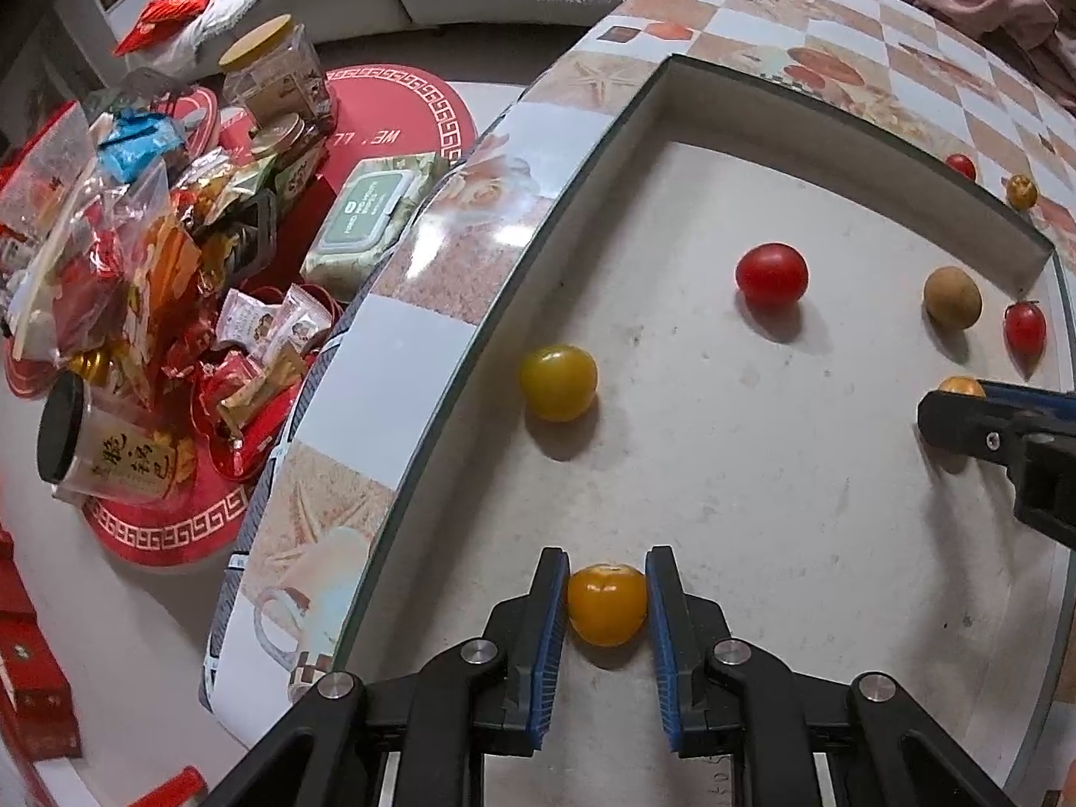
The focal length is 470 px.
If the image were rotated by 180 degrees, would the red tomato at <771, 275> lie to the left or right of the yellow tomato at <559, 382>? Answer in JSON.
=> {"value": "left"}
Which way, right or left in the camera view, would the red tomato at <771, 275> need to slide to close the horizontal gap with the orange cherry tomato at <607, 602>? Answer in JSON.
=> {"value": "left"}
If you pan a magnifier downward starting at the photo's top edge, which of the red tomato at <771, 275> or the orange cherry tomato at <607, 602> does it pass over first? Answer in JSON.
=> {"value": "the red tomato"}
